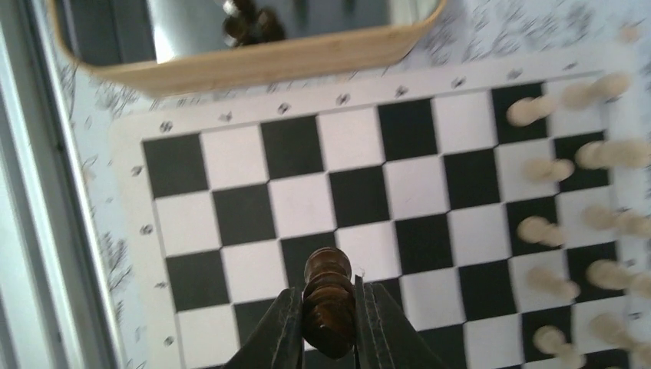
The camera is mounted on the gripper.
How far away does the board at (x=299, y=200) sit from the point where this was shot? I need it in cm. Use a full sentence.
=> From where the picture was taken, the board at (x=299, y=200) is about 20.9 cm away.
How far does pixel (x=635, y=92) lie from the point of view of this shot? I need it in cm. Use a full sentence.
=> The distance from the camera to pixel (x=635, y=92) is 21.3 cm.
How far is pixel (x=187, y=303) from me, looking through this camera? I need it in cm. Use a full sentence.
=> Pixel (x=187, y=303) lies at roughly 21.1 cm from the camera.
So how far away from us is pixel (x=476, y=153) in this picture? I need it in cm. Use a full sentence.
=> Seen from the camera, pixel (x=476, y=153) lies at a depth of 21.1 cm.
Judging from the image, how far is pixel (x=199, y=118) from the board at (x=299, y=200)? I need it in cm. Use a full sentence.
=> Measured in 3D, the distance from pixel (x=199, y=118) to the board at (x=299, y=200) is 8.1 cm.
